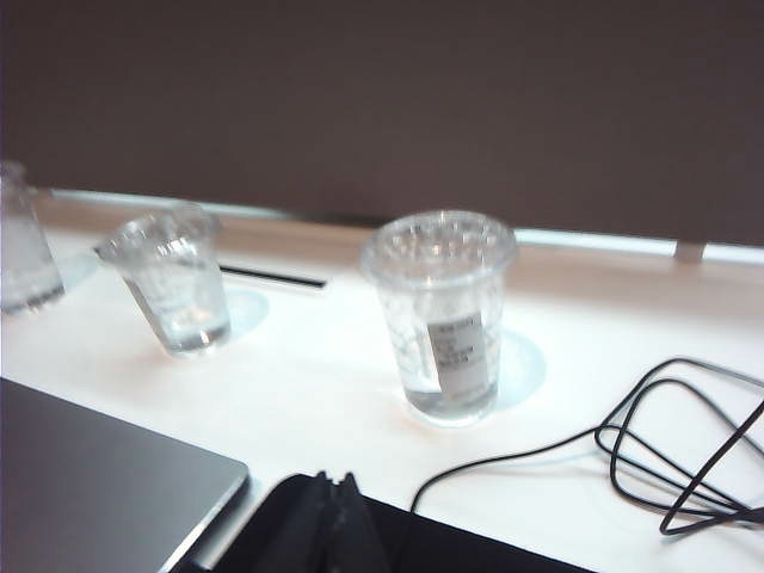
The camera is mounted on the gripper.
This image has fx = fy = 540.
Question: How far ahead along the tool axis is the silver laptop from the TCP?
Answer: Around 15 centimetres forward.

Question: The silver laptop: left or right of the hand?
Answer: Left, judging by the image.

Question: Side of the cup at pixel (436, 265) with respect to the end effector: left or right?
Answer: Confirmed: right.

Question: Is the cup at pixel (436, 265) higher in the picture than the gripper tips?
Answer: Yes.

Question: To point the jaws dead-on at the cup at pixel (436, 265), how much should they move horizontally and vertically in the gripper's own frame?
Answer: Move 3 centimetres right and 7 centimetres down.

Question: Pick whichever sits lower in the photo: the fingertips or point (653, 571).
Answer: Point (653, 571) is lower in the photo.

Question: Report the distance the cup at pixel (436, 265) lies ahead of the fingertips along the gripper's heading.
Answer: About 21 centimetres.

